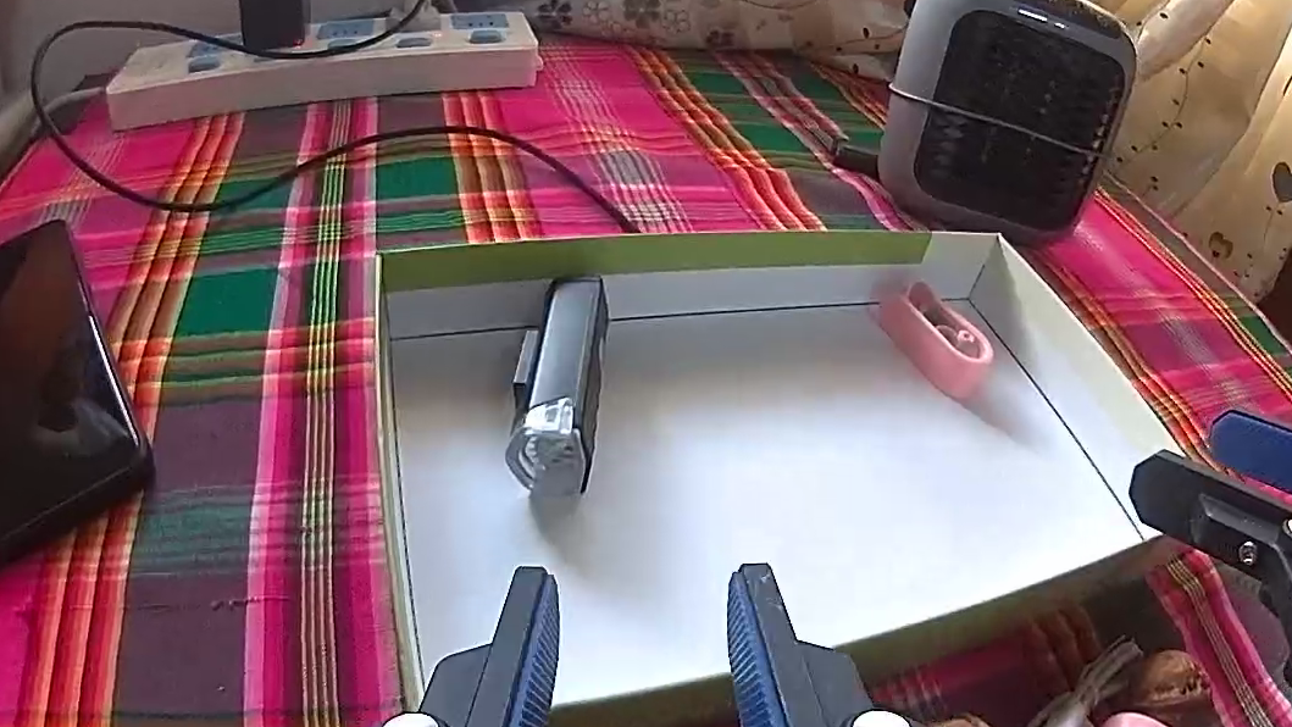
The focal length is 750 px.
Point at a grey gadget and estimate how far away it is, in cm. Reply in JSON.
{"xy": [561, 394], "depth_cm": 19.3}
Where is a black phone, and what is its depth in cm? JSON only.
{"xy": [31, 388], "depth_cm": 18.7}
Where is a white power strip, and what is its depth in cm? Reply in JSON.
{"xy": [330, 65], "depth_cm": 35.6}
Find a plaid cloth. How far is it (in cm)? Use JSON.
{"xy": [250, 254], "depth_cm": 26.4}
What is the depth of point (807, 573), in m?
0.20
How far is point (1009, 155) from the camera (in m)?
0.32
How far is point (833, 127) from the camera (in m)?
0.43
